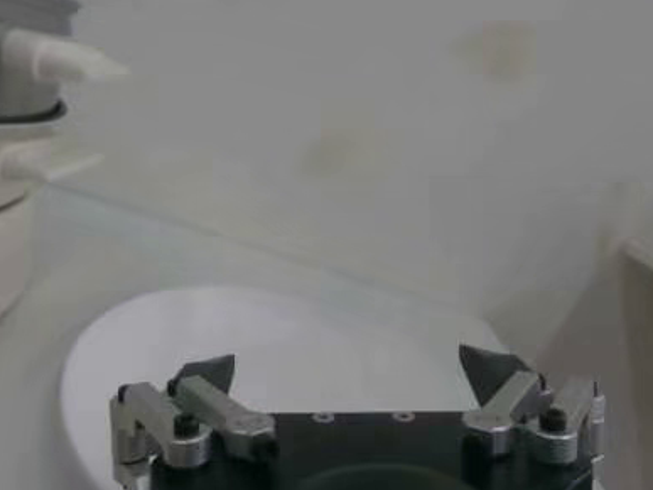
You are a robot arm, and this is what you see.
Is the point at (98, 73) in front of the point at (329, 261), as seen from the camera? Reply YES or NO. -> YES.
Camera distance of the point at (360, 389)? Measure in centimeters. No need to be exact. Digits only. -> 45
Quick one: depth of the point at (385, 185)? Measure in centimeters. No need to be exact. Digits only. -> 70
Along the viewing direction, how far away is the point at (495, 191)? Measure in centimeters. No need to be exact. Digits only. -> 71
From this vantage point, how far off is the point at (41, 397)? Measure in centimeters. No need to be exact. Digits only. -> 33
